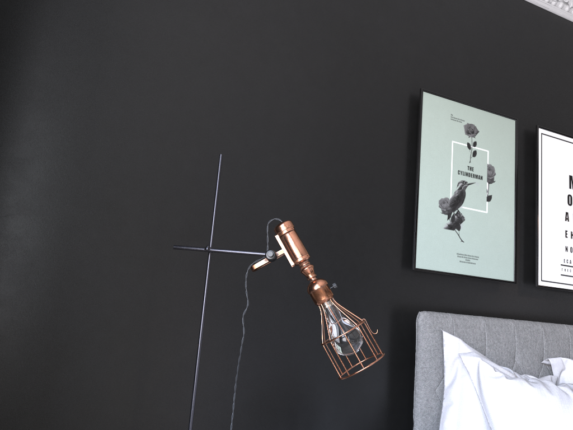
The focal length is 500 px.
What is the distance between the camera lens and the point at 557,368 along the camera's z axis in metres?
2.87

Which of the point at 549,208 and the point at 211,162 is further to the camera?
the point at 549,208

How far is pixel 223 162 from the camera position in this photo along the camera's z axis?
2.42m

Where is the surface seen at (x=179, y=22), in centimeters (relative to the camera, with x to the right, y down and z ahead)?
(-52, -99, 241)

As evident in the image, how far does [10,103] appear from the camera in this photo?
2064mm

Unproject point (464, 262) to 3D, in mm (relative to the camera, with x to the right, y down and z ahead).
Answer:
(1045, 223, 2918)

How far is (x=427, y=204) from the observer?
2.86 m

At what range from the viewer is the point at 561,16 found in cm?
364

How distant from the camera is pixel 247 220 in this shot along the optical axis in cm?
244

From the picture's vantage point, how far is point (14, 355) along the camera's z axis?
1.97 metres

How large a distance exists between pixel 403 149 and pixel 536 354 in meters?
1.43

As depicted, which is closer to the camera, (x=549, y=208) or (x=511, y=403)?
(x=511, y=403)

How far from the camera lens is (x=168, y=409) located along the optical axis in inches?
86.0

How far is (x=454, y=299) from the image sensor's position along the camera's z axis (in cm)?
292

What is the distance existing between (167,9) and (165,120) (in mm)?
556

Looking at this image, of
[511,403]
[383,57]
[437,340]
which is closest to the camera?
[511,403]

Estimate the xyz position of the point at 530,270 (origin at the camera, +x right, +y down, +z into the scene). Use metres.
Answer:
(1.58, 0.29, 3.21)

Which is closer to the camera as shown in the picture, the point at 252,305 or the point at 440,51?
the point at 252,305

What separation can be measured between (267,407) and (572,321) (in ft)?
7.28

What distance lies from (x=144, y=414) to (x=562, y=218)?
2857 millimetres

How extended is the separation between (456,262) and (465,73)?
1.23 m

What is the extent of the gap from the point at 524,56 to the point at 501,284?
1.59 m

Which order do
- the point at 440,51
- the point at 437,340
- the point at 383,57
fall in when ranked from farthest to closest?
the point at 440,51 → the point at 383,57 → the point at 437,340
